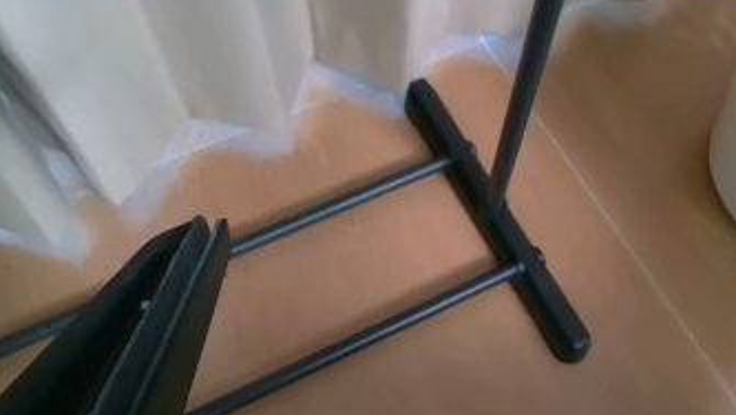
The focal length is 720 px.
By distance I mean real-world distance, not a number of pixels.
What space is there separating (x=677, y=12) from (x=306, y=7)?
55.7cm

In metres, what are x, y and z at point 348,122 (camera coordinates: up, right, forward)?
(0.110, -0.023, 0.959)

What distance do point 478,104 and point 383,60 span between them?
148 mm

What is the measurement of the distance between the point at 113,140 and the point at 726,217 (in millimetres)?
719

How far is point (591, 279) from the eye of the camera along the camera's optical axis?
82.9 centimetres

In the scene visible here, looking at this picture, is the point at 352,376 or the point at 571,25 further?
the point at 571,25

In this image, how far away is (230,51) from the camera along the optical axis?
2.578 ft

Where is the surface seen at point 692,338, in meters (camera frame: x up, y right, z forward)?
(-0.149, 0.373, 0.786)

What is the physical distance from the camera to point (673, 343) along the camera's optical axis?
0.785 metres

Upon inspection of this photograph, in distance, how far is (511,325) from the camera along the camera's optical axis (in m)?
0.803

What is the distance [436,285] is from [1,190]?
457 mm

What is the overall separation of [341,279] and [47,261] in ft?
1.116

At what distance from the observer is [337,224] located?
2.877 ft

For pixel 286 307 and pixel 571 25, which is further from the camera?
pixel 571 25

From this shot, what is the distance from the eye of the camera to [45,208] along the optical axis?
2.586ft

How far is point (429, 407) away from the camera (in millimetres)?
759

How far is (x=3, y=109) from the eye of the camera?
0.680 meters

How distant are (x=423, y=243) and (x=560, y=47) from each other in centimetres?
37.3

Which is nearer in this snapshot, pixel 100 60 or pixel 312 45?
pixel 100 60

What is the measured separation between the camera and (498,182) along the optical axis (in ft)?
2.577

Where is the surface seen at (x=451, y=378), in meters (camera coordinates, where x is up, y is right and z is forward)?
(-0.187, 0.093, 0.774)
